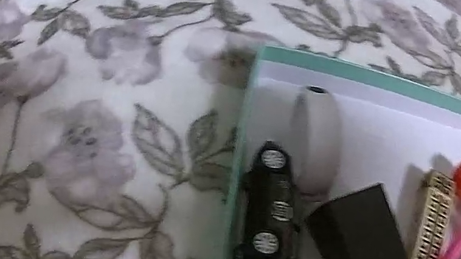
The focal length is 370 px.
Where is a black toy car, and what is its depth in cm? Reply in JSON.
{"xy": [270, 218], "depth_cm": 17.5}
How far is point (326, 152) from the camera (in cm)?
18.0
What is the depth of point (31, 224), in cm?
19.8
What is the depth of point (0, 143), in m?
0.216
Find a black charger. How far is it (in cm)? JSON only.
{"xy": [361, 248], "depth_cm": 17.6}
